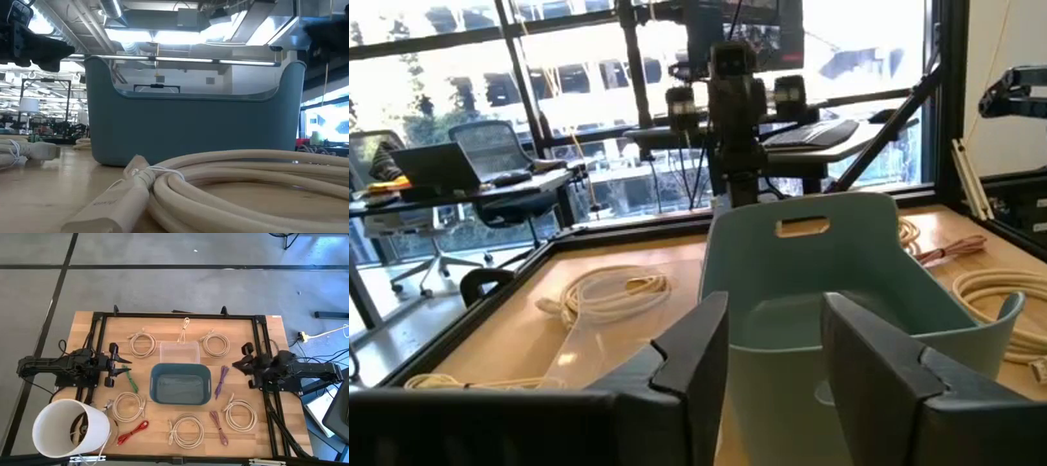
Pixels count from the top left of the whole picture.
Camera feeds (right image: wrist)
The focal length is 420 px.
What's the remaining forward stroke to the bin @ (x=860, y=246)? 31 cm
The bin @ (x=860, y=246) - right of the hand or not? yes
